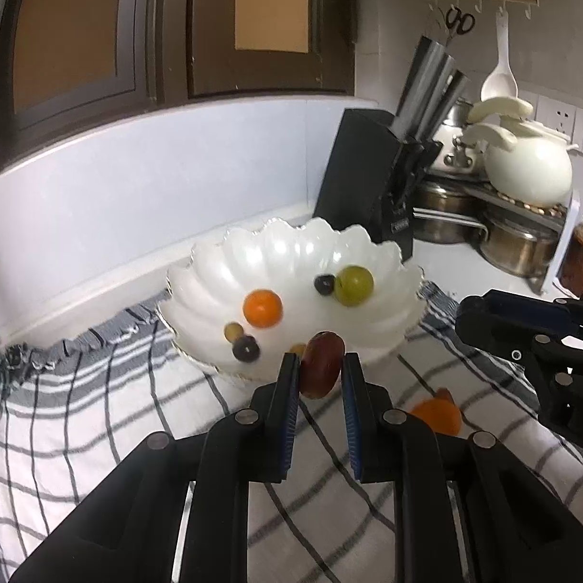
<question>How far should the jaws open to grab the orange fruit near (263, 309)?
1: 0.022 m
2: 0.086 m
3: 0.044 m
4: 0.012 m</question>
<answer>3</answer>
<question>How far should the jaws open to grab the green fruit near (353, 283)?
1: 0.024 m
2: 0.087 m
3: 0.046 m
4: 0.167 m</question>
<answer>3</answer>
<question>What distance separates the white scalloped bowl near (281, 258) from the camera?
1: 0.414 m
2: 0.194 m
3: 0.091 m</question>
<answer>1</answer>
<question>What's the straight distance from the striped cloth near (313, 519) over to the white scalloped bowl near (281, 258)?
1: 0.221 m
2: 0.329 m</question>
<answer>2</answer>
